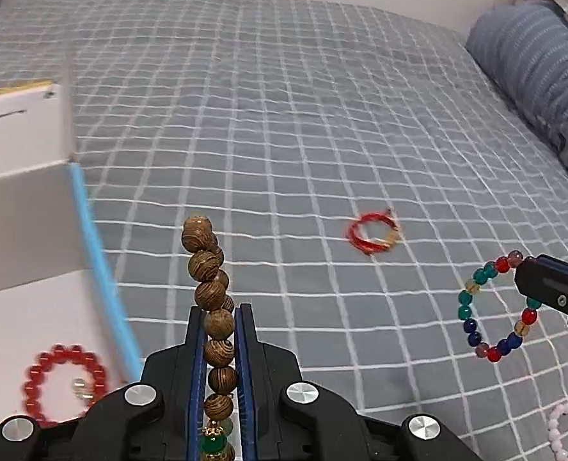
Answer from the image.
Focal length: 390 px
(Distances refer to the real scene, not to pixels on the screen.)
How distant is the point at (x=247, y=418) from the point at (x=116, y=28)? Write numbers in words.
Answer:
Thirty-nine inches
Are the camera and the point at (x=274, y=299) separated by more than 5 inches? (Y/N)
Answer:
Y
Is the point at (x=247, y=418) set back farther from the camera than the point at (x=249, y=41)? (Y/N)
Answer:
N
